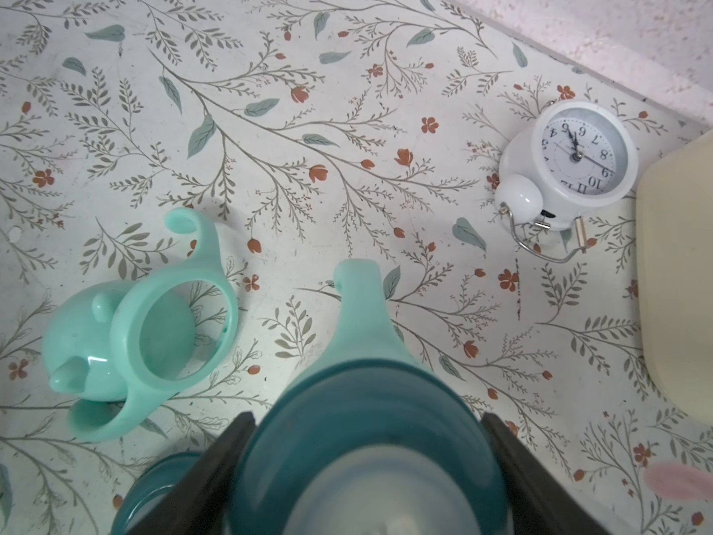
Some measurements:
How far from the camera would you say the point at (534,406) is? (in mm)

Maybe 210 millimetres.

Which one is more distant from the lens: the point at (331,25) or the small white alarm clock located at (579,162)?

I think the point at (331,25).

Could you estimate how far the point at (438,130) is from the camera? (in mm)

265 millimetres or so.

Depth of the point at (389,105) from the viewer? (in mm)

It's about 268 millimetres away.

